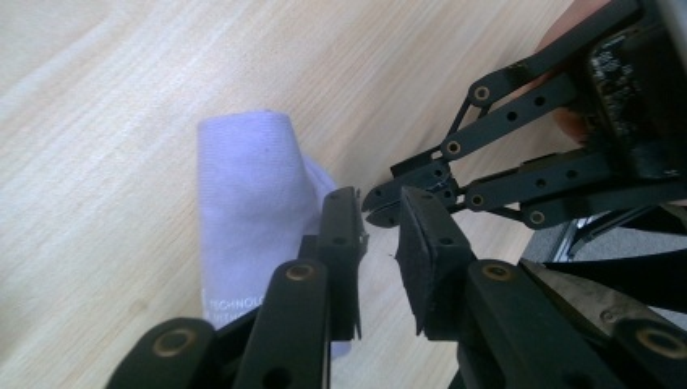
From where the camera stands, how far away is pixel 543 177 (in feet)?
0.42

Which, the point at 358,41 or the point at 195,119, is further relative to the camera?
the point at 358,41

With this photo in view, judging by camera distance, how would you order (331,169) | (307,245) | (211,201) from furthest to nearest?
(331,169), (211,201), (307,245)

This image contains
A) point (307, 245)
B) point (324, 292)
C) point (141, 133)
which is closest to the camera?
point (324, 292)

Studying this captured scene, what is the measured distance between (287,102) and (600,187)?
127mm

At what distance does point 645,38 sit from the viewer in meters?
0.10

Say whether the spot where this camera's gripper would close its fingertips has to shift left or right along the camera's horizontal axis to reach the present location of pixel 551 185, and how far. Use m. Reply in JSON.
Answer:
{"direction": "right", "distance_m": 0.067}

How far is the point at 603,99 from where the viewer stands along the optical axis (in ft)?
0.36

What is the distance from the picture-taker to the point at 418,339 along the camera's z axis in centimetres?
18.3

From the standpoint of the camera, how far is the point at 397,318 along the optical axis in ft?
0.59

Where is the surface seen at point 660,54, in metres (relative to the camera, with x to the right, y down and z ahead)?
(0.085, -0.038, 0.094)

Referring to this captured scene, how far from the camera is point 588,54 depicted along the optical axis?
111 millimetres

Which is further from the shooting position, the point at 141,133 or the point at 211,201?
the point at 141,133

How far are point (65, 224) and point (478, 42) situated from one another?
21.9 centimetres

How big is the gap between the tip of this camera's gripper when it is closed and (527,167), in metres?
0.07

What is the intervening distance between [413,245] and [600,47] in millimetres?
86

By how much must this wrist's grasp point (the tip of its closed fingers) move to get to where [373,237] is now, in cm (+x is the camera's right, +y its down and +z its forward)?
(0.5, 1.4, 6.0)

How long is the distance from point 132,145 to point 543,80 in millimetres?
155

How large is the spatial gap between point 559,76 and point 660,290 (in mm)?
335

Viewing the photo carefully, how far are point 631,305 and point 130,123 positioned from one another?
0.44 meters

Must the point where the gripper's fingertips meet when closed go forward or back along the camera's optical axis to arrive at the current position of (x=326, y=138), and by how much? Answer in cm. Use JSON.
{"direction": "forward", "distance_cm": 5.1}

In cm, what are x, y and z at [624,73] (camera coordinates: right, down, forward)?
(8.4, -3.6, 10.4)

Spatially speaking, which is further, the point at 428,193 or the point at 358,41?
the point at 358,41

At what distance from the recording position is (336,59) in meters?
0.17

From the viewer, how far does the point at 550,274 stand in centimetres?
40.8

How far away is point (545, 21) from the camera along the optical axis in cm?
22.9

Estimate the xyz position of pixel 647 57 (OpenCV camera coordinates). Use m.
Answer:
(0.083, -0.038, 0.096)
